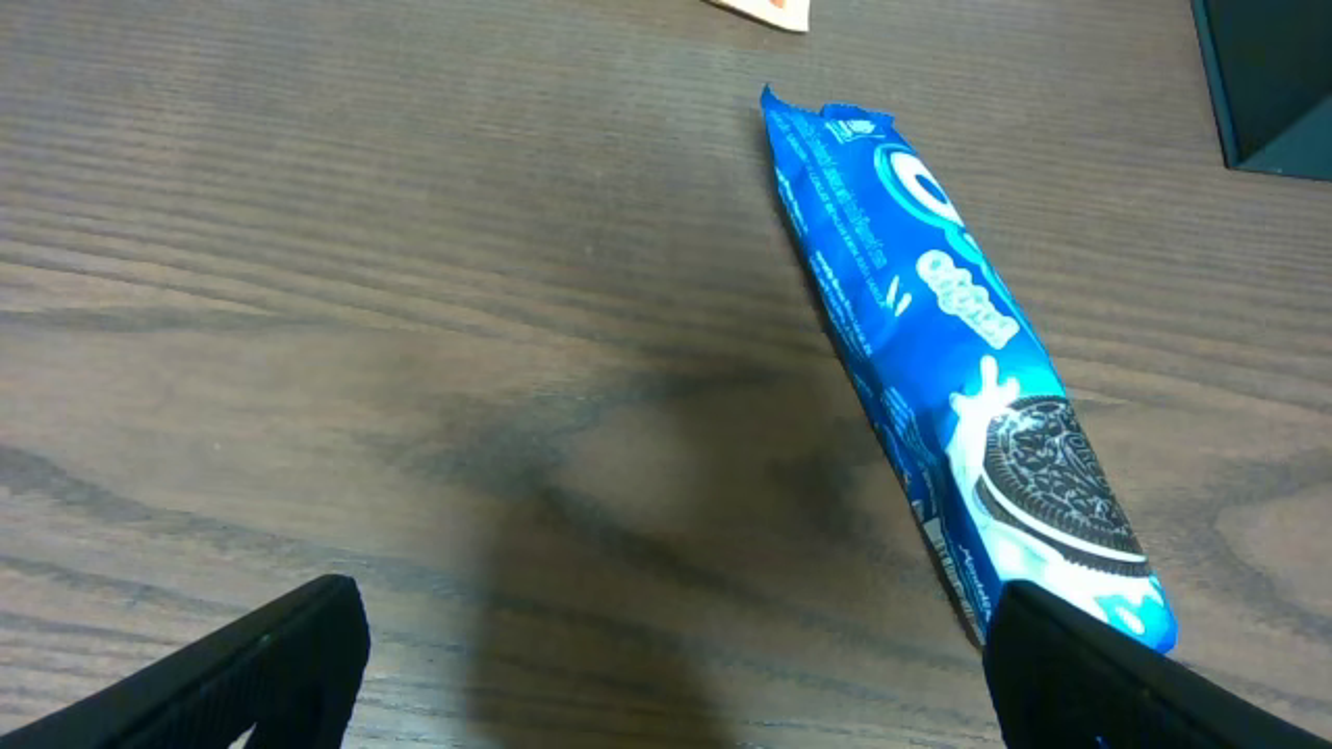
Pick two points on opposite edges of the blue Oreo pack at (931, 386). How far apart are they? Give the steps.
Real size ≈ 4.9 cm
Edge pixels: (869, 417), (1036, 336)
Size in pixels = √((1036 − 869)² + (417 − 336)²) = 186 px
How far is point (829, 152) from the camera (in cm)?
19.4
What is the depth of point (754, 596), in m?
0.185
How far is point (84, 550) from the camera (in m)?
0.183
